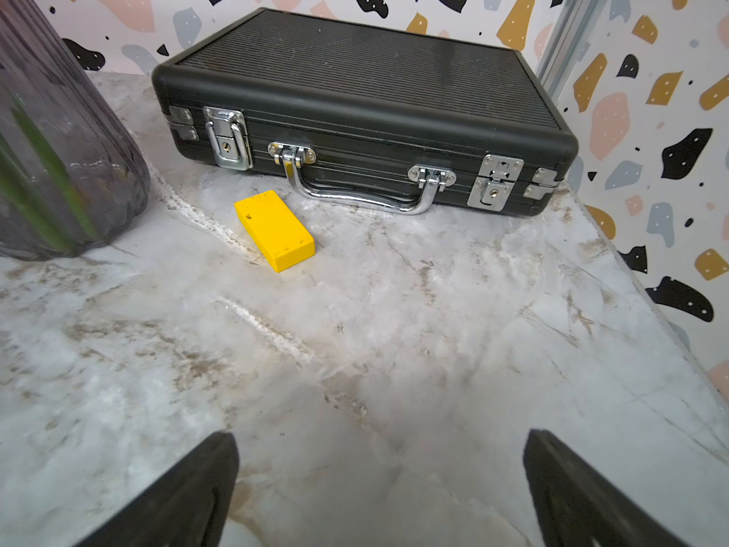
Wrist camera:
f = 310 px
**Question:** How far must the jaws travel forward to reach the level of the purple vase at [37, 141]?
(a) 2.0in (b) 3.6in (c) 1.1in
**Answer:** (b)

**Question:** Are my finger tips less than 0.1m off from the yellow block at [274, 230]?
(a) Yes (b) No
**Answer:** (b)

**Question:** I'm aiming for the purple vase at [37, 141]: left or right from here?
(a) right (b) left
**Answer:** (b)

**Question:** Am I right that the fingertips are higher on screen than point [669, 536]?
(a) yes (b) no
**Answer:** (a)

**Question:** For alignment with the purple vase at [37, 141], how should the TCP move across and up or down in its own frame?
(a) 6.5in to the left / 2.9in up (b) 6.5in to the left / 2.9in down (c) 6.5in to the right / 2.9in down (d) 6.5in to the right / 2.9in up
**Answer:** (a)

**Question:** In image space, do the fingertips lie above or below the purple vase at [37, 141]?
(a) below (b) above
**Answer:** (a)

